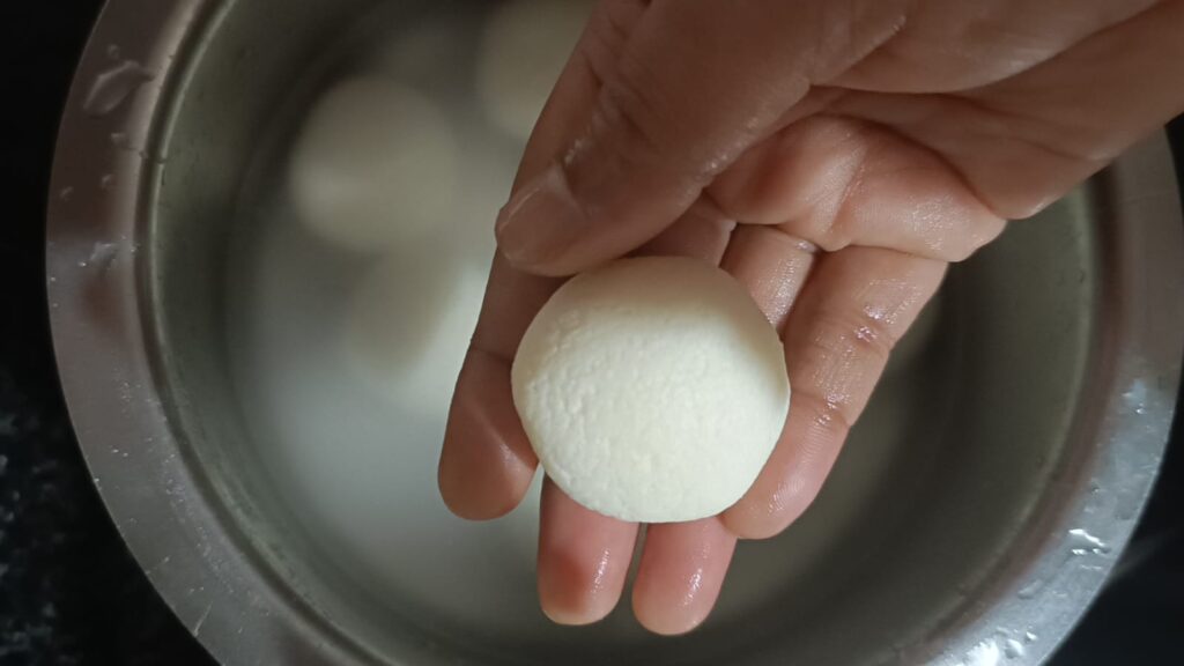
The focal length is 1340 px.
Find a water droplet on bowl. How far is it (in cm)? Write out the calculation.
Position in the image: (113, 87)
Opposite edges: (83, 110), (143, 66)
Size in pixels = sqrt((143 - 83)^2 + (110 - 66)^2) = 74 px
True size ≈ 1.4 cm
Depth = focal length * true size / size in pixels = 1340 * 1.4 / 74 = 25.4 cm
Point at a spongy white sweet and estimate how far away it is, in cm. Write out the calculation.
Position in the image: (651, 390)
Opposite edges: (522, 342), (779, 433)
Size in pixels = sqrt((779 - 522)^2 + (433 - 342)^2) = 273 px
True size ≈ 4.8 cm
Depth = focal length * true size / size in pixels = 1340 * 4.8 / 273 = 23.6 cm
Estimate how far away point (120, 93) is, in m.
0.26
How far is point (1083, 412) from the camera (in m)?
0.27
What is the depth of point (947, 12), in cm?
22.4
